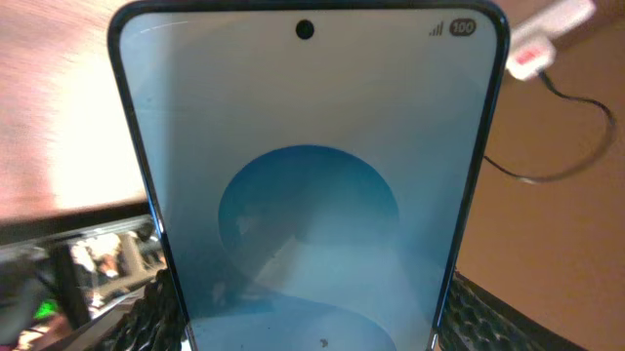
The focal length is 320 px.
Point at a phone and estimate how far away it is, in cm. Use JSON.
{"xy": [309, 106], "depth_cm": 6.4}
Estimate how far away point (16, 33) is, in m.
0.137
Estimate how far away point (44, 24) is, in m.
0.139
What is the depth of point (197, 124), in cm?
6.6
